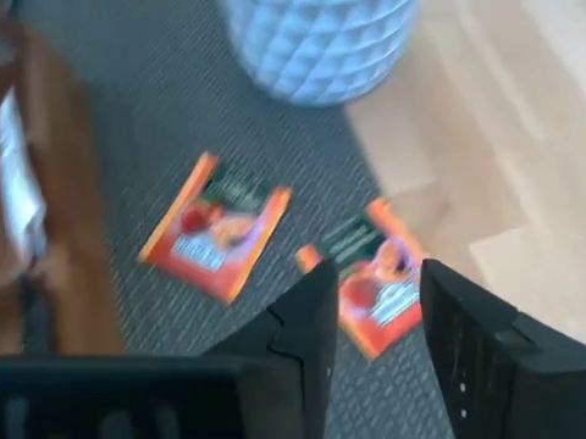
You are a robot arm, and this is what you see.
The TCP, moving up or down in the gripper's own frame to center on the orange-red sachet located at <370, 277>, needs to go 6 cm down.
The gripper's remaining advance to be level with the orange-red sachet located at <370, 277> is 12 cm.
